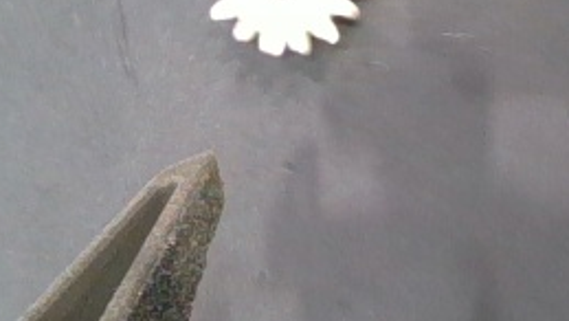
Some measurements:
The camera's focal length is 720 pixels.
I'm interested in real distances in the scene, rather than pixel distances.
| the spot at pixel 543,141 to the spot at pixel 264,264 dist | 12 centimeters |
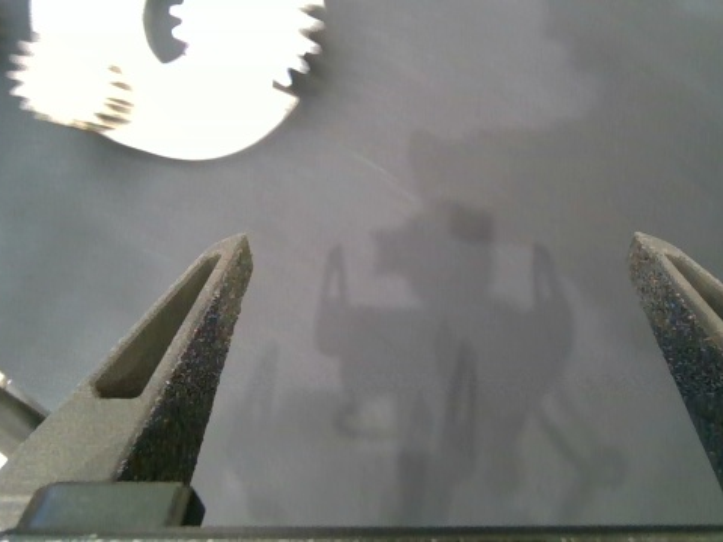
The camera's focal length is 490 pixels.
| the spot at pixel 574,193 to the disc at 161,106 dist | 21 centimeters |
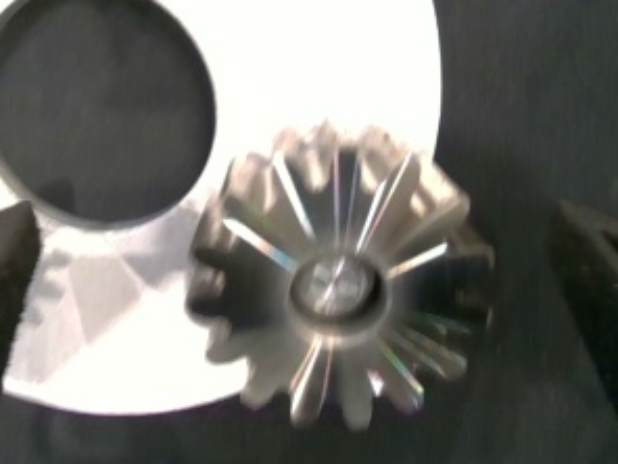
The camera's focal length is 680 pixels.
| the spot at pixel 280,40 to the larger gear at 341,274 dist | 5 centimeters |
